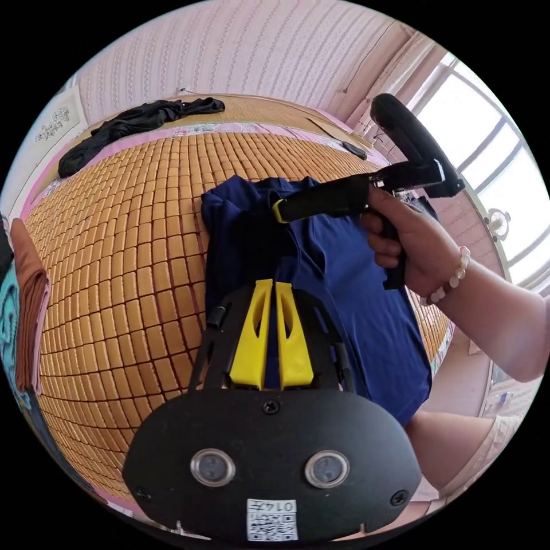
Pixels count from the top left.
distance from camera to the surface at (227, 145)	16 inches
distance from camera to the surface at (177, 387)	7 inches
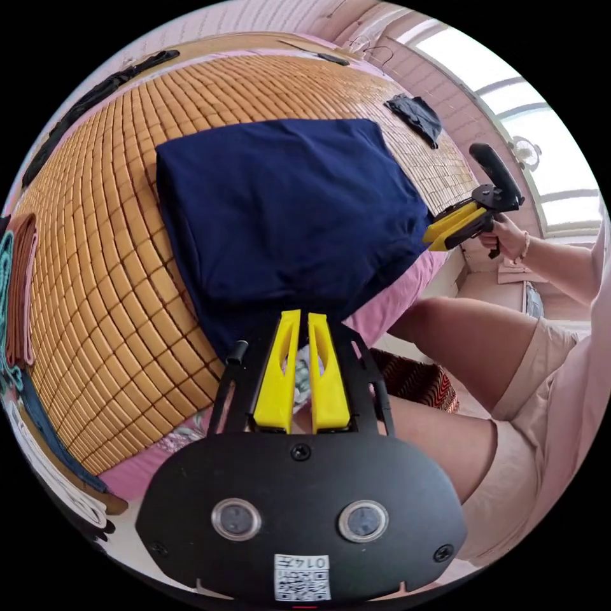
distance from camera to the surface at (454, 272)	63 inches
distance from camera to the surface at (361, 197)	12 inches
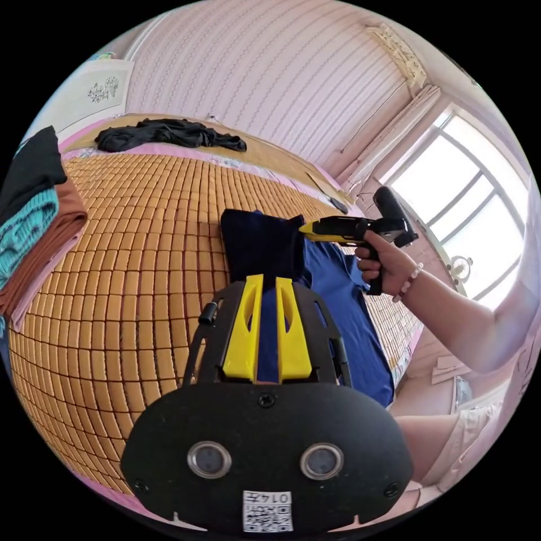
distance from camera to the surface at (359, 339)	18 inches
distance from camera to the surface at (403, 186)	63 inches
